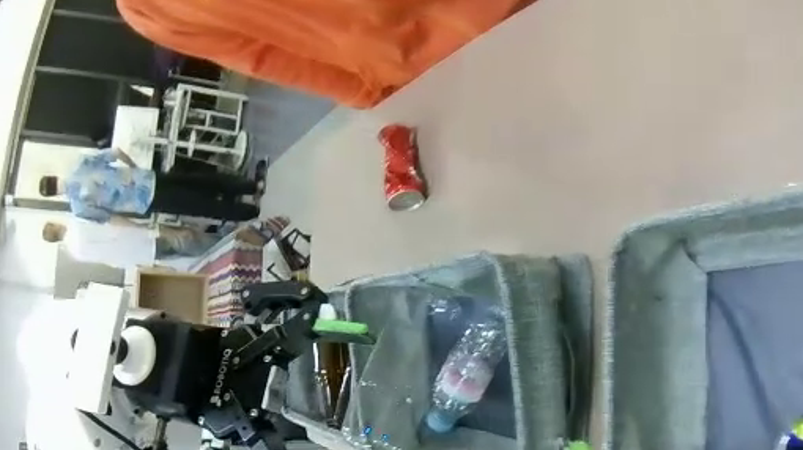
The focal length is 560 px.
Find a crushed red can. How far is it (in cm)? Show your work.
Pixel: (405, 184)
Endpoints: (395, 125), (409, 209)
Size in pixels = sqrt((409 - 395)**2 + (209 - 125)**2) = 85 px
Actual size ~ 12.4 cm
Depth = focal length * actual size / size in pixels = 560 * 12.4 / 85 = 81.7 cm
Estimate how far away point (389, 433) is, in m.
0.672
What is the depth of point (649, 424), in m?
0.402
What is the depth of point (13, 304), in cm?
468.1
